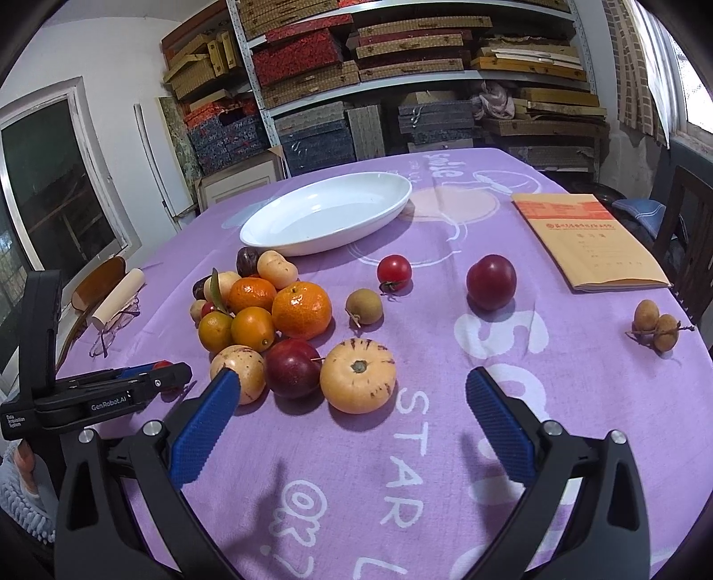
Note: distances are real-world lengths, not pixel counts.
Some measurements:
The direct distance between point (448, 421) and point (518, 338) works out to 3.2 inches.
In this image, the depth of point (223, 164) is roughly 59.4 inches.
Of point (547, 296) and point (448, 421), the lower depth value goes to point (448, 421).
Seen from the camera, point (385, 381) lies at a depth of 5.7 inches.
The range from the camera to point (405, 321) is 8.3 inches.
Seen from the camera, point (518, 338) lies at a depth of 6.6 inches.
